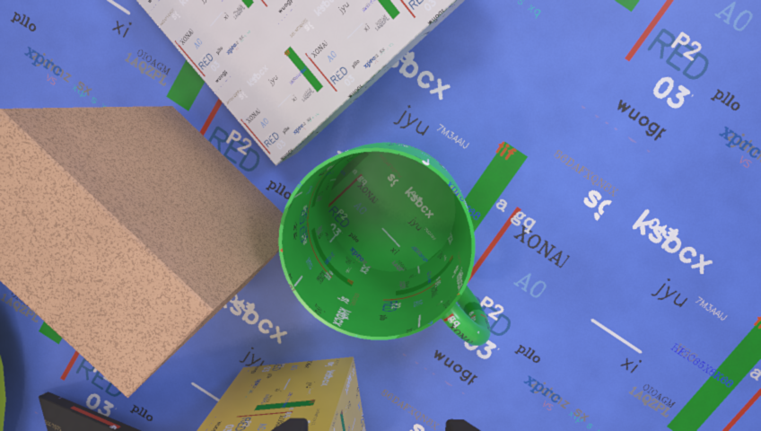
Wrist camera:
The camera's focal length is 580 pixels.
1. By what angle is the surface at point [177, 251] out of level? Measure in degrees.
90
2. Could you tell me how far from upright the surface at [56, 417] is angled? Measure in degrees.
58
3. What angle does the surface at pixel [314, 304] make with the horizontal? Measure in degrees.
89
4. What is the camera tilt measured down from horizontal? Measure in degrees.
78
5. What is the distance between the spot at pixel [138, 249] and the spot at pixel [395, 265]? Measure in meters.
0.16
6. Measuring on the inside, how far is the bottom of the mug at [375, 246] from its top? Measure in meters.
0.09
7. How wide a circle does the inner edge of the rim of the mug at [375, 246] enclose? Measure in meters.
0.08
